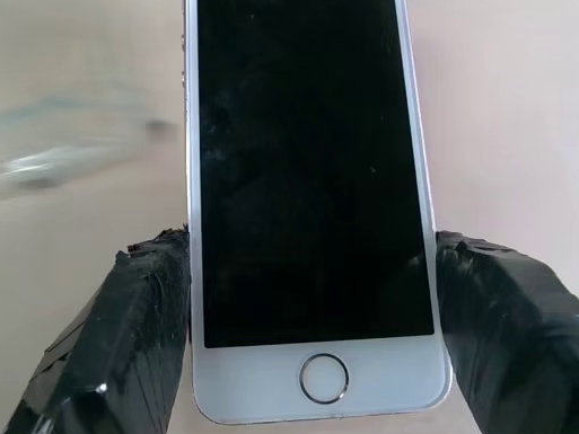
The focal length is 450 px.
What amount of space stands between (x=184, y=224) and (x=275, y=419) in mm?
58

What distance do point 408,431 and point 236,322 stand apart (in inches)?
2.09

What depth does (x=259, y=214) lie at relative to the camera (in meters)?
0.096

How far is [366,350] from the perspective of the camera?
0.302ft

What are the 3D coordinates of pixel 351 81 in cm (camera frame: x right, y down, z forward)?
(1.5, -3.2, 10.5)

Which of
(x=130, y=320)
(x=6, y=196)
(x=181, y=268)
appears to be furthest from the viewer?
(x=6, y=196)

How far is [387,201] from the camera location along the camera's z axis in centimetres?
9.9

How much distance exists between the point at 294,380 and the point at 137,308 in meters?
0.041

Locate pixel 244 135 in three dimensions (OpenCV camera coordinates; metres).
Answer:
(-0.010, -0.018, 0.100)

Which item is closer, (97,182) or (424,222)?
(424,222)

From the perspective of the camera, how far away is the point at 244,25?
106 mm

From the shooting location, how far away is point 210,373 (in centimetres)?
9.1

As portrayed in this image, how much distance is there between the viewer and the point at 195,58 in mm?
104

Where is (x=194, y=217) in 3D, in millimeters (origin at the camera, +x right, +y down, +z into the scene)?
(-21, 0, 97)

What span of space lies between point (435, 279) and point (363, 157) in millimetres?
30

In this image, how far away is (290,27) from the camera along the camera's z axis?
0.351 ft

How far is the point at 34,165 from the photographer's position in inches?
5.02

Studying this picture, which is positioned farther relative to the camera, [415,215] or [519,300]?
[415,215]

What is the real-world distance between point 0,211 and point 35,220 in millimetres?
11

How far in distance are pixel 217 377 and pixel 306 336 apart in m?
0.020

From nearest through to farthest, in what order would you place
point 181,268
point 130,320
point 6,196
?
point 130,320
point 181,268
point 6,196

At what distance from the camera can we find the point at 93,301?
0.218 feet
